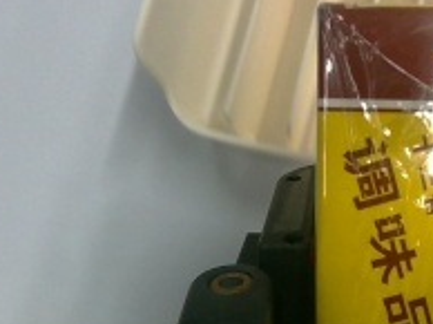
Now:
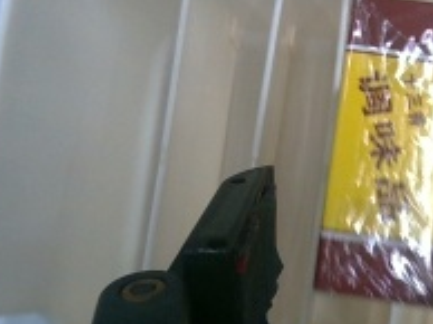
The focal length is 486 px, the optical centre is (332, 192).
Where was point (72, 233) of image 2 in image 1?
[189, 46]
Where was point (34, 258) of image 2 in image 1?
[170, 47]
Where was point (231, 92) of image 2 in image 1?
out of view
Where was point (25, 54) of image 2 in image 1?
out of view
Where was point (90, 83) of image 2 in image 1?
out of view
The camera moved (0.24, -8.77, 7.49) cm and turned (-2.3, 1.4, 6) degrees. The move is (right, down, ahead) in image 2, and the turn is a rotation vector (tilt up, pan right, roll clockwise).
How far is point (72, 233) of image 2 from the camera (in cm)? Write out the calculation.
Match in image 1: (189, 46)
Lens distortion: small
Corrected for the turn = (189, 46) rotated by (2.3, -1.4, -6) degrees = (158, 40)
Shift in y = 40 − 233 = -193 px
Pixels from centre = 40 − 192 = -152 px
Depth = (focal length × move down − pixels from centre × move ahead) / shift = (486 × (-8.77) − (-152) × 7.49) / (-193) = (-4262.22 − (-1138.48)) / (-193) = -3123.74 / (-193) = 16.2 cm
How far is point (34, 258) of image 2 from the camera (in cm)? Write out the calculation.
Match in image 1: (170, 47)
Lens distortion: small
Corrected for the turn = (170, 47) rotated by (2.3, -1.4, -6) degrees = (139, 43)
Shift in y = 43 − 258 = -215 px
Pixels from centre = 43 − 192 = -149 px
Depth = (focal length × move down − pixels from centre × move ahead) / shift = (486 × (-8.77) − (-149) × 7.49) / (-215) = (-4262.22 − (-1116.01)) / (-215) = -3146.21 / (-215) = 14.6 cm
